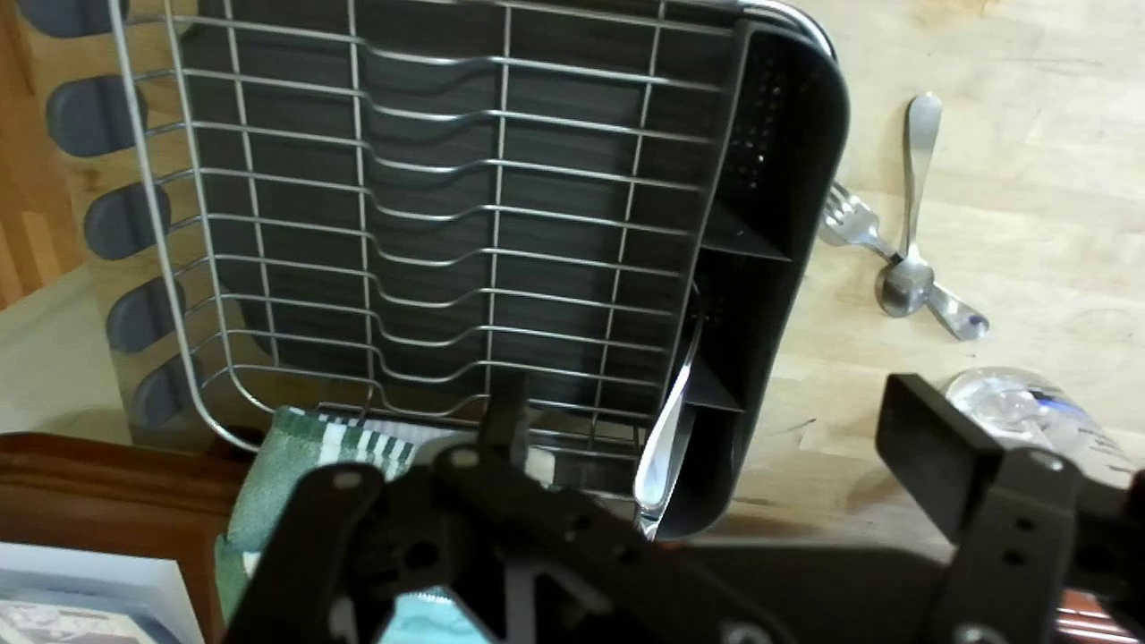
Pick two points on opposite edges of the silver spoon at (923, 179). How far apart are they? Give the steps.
Actual size ≈ 15.8 cm
Endpoints: (898, 316), (938, 98)
Apparent size = √((938 - 898)² + (316 - 98)²) = 222 px
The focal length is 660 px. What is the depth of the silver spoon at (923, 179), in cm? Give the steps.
Depth = focal length · actual size / apparent size = 660 · 15.8 / 222 = 47.0 cm
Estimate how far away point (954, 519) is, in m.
0.13
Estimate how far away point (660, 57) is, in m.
0.38
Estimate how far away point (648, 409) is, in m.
0.50
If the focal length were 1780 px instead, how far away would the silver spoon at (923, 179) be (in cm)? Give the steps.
Depth = focal length · actual size / apparent size = 1780 · 15.8 / 222 = 126.7 cm
